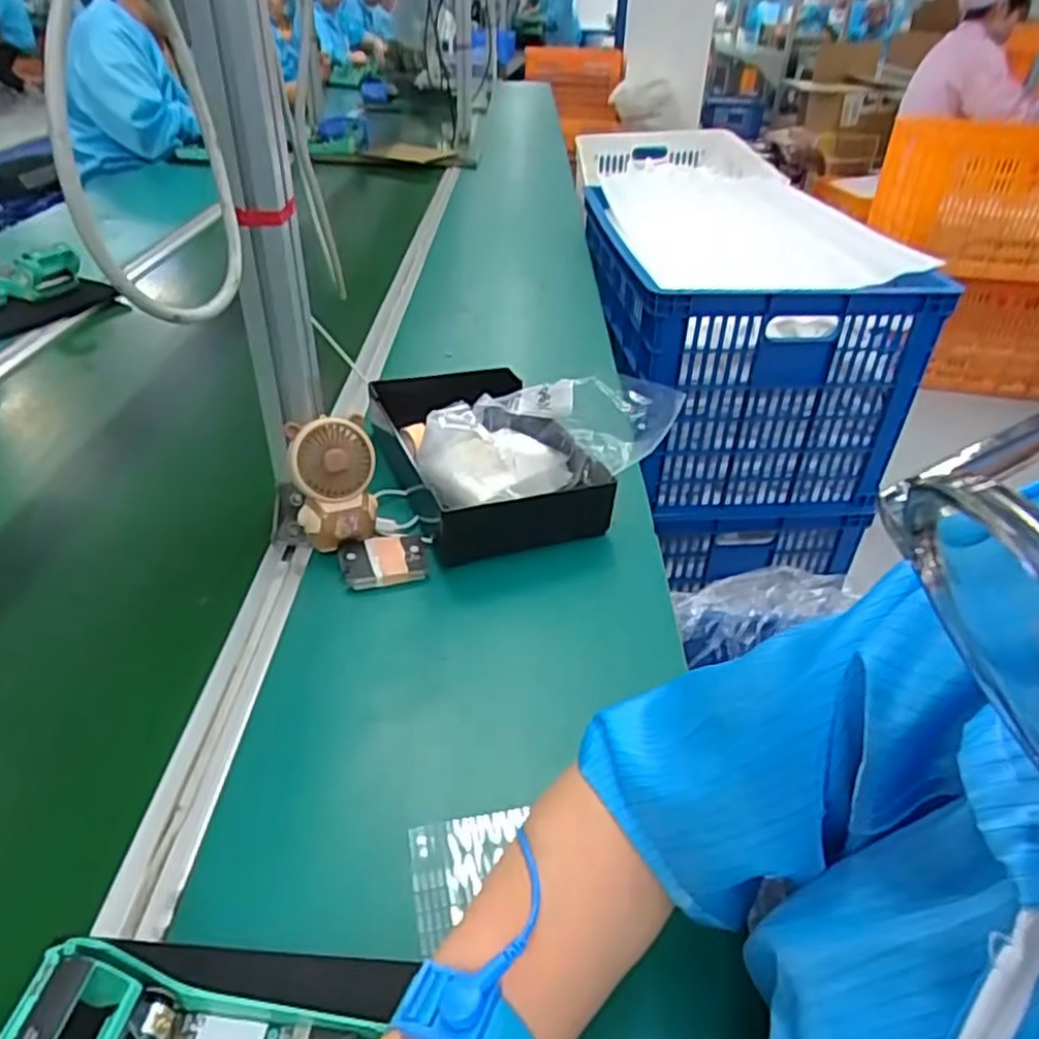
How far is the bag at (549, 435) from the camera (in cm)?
70.6
